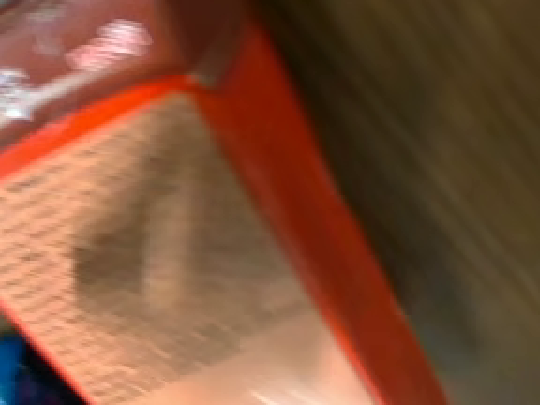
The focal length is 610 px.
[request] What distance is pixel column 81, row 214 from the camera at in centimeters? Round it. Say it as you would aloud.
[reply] Eleven centimetres.
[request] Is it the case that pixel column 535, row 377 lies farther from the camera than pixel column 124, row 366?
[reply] Yes.
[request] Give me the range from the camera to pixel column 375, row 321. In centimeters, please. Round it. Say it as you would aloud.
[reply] Fourteen centimetres.
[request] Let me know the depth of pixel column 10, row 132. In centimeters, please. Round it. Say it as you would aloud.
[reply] Ten centimetres.
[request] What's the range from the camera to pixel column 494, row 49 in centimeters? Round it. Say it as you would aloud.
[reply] Fourteen centimetres.
